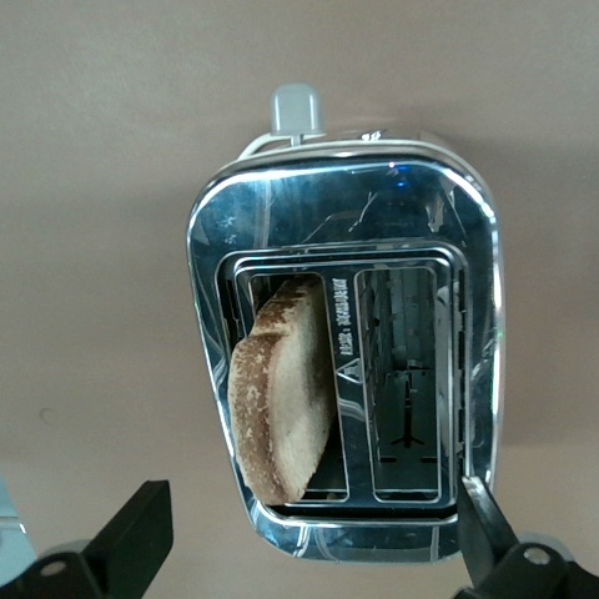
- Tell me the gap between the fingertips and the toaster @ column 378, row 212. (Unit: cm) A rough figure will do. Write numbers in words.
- Twelve centimetres
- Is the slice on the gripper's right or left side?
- Left
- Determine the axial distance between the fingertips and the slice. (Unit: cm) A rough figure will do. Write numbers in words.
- Six centimetres
